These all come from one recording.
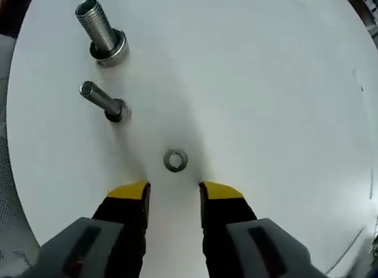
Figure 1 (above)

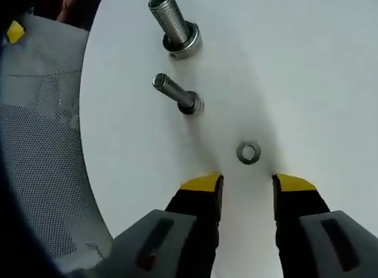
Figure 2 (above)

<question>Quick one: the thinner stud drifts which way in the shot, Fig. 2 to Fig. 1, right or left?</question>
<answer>Left.</answer>
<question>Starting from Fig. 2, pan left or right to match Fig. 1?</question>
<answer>Right.</answer>
